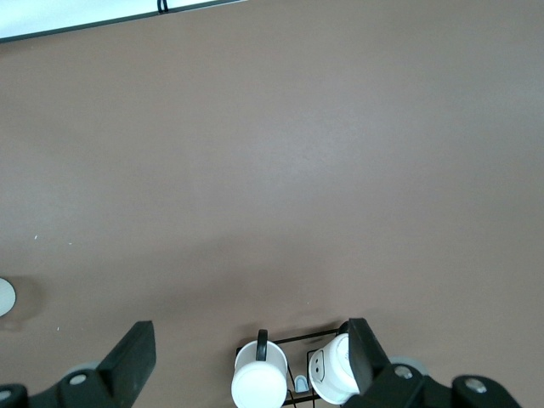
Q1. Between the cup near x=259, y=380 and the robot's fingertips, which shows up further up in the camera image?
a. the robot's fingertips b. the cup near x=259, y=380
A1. a

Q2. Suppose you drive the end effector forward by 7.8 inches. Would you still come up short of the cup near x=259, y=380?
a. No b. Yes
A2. b

